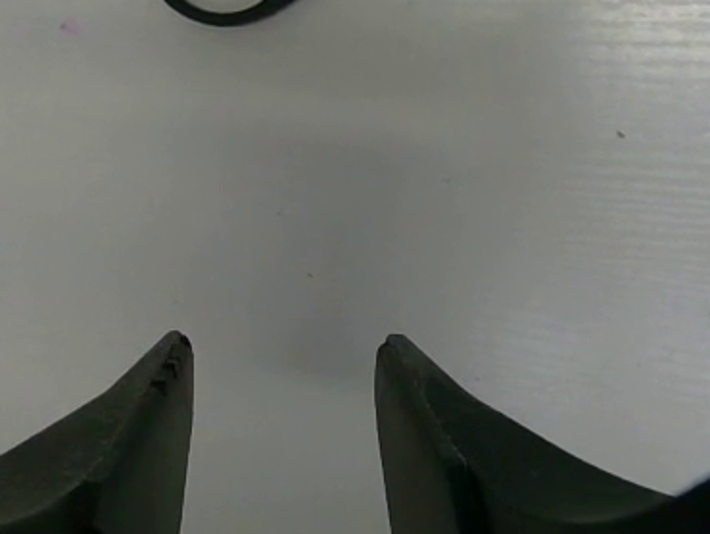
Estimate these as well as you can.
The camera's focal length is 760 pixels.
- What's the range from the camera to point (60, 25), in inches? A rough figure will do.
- 11 inches.
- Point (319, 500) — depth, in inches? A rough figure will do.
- 12 inches.
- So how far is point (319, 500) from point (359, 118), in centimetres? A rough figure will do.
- 15 centimetres.
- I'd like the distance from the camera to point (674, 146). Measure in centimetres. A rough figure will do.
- 24 centimetres.
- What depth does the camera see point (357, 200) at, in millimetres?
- 267 millimetres.
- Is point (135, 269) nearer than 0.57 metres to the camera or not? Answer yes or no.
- Yes.
